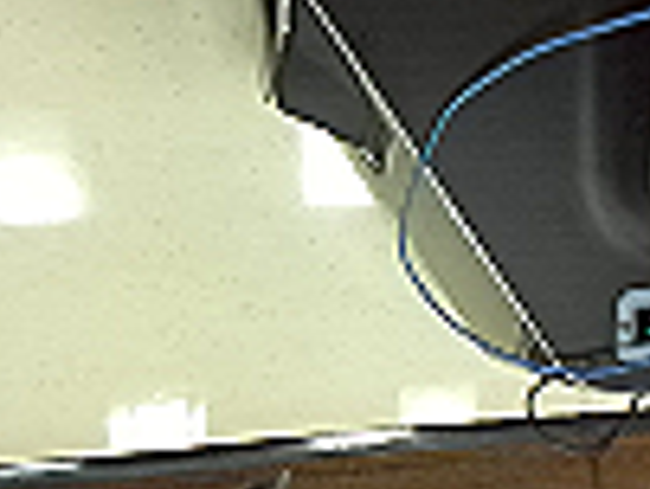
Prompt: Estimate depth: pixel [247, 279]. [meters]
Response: Pixel [247, 279] sits about 0.72 m away.

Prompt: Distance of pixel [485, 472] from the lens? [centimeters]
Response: About 82 cm from the camera.

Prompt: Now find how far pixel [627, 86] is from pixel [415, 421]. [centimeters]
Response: About 56 cm.

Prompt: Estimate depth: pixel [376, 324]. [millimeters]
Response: The depth is 744 mm.

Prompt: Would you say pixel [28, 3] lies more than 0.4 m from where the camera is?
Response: Yes

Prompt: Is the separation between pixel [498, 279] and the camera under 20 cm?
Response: No

